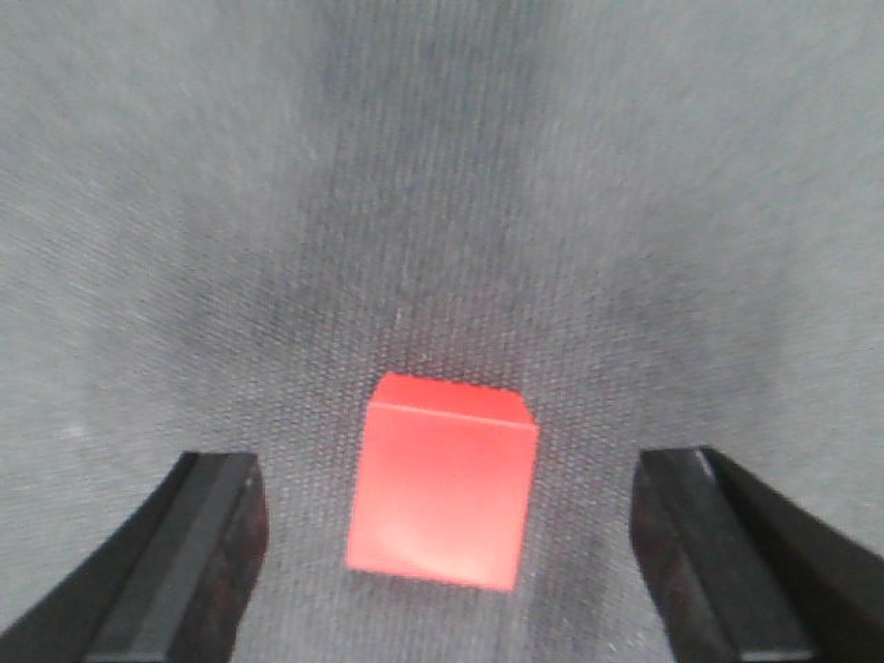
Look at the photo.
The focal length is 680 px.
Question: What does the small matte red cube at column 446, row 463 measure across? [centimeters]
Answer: Roughly 3.3 cm.

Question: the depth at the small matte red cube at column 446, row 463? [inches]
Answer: Roughly 5.2 in.

